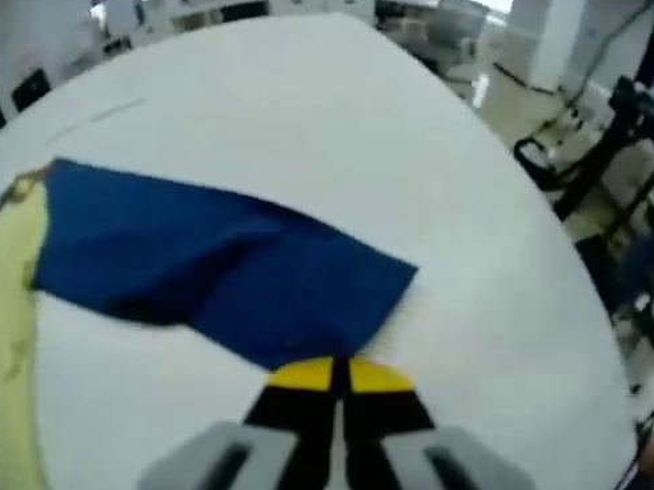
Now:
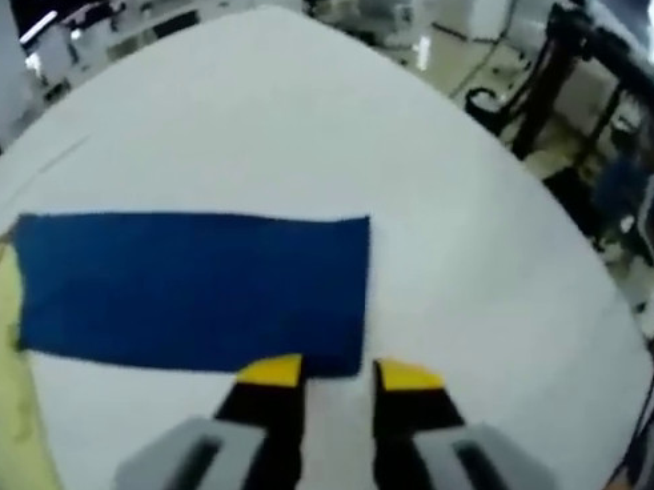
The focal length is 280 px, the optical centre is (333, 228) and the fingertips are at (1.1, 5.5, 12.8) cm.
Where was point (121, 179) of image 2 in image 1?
[171, 150]
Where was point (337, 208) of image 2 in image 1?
[372, 229]
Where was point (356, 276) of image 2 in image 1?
[381, 299]
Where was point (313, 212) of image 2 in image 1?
[350, 226]
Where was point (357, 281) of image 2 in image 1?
[380, 303]
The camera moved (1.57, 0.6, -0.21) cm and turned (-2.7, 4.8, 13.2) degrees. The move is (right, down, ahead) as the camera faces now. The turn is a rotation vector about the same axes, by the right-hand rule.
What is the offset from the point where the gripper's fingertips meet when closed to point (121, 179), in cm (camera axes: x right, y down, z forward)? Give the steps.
In image 1: (171, 150)
Lens distortion: too large to triangulate
Estimated depth: about 21.6 cm
Right of the camera: about -21.0 cm
Down from the camera: about -4.9 cm
From the fingertips = (right, down, depth) - fingertips = (-21.0, -4.9, 21.6) - (1.1, 5.5, 12.8) = (-22.1, -10.4, 8.8) cm
Between the fingers? no
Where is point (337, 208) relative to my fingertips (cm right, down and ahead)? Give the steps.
In image 1: (372, 229)
Lens distortion: small
Corrected for the turn = (372, 229) rotated by (2.7, -4.8, -13.2) degrees = (346, 210)
Shift in x = 346 - 337 = 9 px, too small to triangulate
Estimated depth: about 17.8 cm
Right of the camera = (x - centre x) * depth / focal length = (337 - 333) * 17.8 / 280 = 0.3 cm
Down from the camera = (y - centre y) * depth / focal length = (208 - 228) * 17.8 / 280 = -1.3 cm
From the fingertips = (right, down, depth) - fingertips = (0.3, -1.3, 17.8) - (1.1, 5.5, 12.8) = (-0.8, -6.8, 5.0) cm
Between the fingers? no
